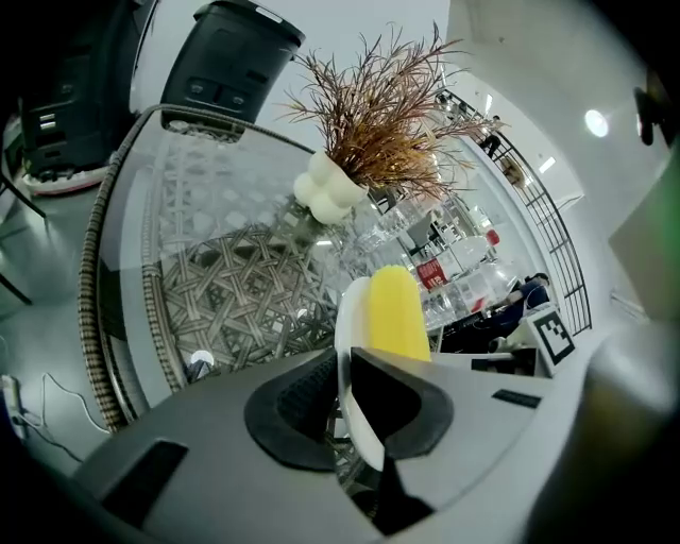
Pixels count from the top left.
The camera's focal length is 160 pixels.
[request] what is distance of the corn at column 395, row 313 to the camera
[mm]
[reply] 132 mm
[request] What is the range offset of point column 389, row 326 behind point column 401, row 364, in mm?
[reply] 53 mm
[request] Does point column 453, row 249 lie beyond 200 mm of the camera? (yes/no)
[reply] yes
